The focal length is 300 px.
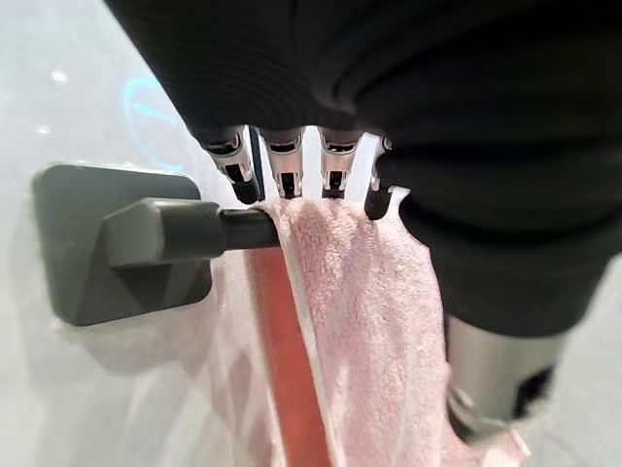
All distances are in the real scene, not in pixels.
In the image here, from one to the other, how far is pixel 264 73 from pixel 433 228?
5.4 cm

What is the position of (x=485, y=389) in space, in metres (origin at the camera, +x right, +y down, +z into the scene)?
(0.049, 0.040, 0.089)

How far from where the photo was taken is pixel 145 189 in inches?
7.09

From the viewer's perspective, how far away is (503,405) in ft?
0.289

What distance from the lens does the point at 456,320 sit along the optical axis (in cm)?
8.6

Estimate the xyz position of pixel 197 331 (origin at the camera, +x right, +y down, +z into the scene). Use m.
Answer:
(-0.091, 0.061, 0.231)

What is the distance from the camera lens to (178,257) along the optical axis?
13.0 cm

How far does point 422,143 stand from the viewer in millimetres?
62

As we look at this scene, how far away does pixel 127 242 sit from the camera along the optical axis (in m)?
0.145

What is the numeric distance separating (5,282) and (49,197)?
4.3cm

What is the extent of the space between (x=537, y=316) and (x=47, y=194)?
200 mm

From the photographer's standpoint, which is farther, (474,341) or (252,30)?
(474,341)

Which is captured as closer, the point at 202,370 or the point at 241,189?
the point at 241,189

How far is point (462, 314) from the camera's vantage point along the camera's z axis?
0.268 feet

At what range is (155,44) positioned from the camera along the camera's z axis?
0.064 meters

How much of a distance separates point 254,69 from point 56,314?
0.503 feet

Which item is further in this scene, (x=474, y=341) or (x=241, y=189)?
(x=241, y=189)

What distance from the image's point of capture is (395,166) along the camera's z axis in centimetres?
7.1

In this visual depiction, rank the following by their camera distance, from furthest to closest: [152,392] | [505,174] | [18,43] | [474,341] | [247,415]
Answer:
1. [247,415]
2. [152,392]
3. [18,43]
4. [474,341]
5. [505,174]

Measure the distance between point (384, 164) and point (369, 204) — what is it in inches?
3.85

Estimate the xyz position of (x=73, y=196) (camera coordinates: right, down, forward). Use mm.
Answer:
(-123, -28, 153)

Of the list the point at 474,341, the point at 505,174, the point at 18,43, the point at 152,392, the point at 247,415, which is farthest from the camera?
the point at 247,415

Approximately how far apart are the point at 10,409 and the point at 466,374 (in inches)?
7.49
